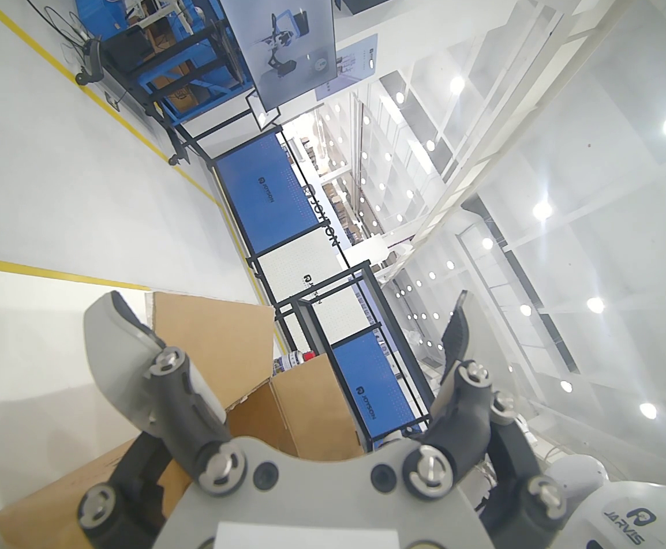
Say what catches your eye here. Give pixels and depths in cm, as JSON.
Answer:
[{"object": "blue wall panels", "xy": [264, 195], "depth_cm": 361.5}]

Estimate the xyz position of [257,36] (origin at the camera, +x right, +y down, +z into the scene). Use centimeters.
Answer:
(-62.1, -197.4, 222.8)

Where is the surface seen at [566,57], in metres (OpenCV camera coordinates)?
(3.332, -3.101, 3.744)

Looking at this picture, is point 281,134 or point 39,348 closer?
point 39,348

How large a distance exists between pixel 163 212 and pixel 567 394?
7.819 metres

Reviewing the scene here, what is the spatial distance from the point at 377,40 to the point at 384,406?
14.373 ft

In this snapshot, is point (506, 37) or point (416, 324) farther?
point (416, 324)

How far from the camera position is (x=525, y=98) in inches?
167.10

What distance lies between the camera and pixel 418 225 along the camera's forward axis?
23.033 feet

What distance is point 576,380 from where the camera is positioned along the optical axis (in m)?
5.341

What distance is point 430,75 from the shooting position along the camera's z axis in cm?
515.7

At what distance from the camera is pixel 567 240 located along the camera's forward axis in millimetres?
4853

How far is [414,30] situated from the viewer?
11.281 feet

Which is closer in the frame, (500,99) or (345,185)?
(500,99)

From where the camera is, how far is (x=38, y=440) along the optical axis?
0.761ft

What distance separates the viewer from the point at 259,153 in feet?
12.294

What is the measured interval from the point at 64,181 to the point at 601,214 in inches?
253.30

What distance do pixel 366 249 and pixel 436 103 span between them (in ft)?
10.871
